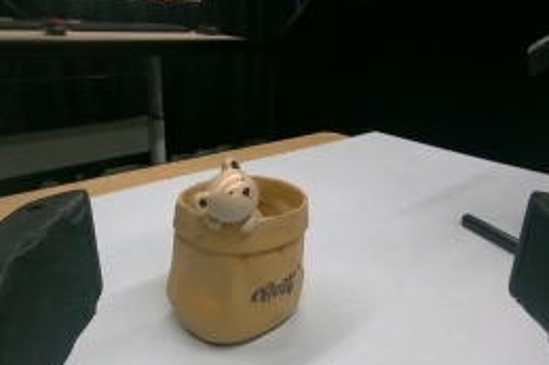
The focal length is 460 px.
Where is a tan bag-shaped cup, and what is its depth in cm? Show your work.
Location: (235, 275)
Endpoints: (174, 254), (302, 264)
Span in the image = √((302 − 174)² + (264 − 254)²) = 128 px
Physical span ≈ 7.5 cm
Distance from the camera = focal length × physical span ÷ span in the image = 460 × 7.5 ÷ 128 = 27.0 cm
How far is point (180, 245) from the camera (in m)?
0.26
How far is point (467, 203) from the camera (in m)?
0.50
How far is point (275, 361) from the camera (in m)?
0.26
